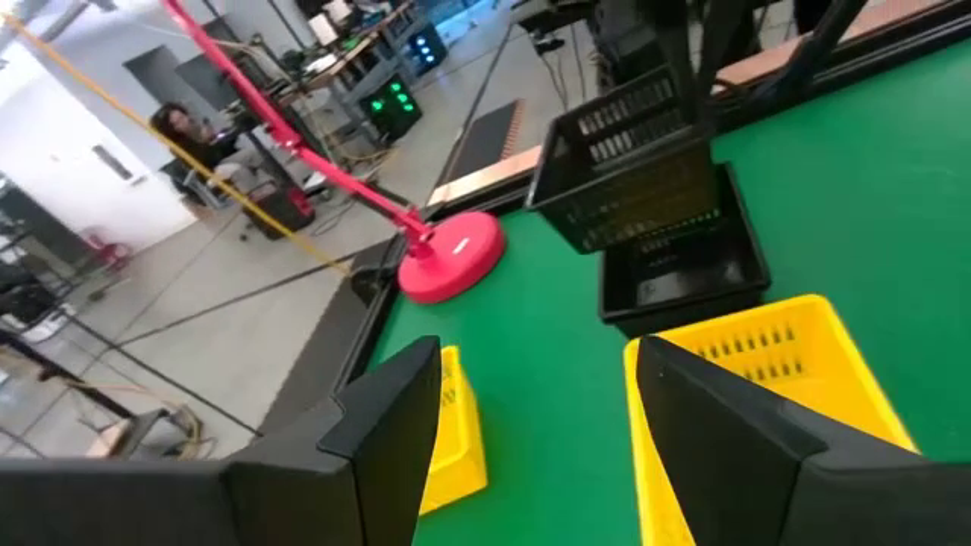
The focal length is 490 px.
**camera to the black basket at (648, 167) distance pls**
26.9 cm.

**Are the gripper and the black basket at (648, 167) aligned to within 5 cm?**
No.

**Tell me how much farther the gripper must advance to line up with the yellow basket at (780, 342).**
16.5 cm.

**So is the yellow basket at (780, 342) left of the fingers, or right of them?**
Right.

